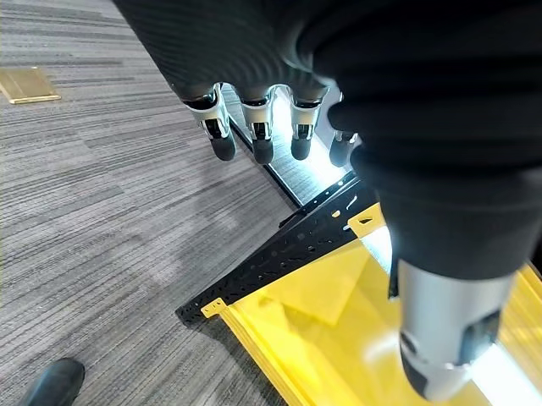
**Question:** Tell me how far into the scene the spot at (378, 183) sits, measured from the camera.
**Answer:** 6.4 centimetres

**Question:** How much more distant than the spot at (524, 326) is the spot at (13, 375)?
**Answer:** 15.9 centimetres

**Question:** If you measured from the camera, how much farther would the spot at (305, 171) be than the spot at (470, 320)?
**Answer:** 108.3 centimetres

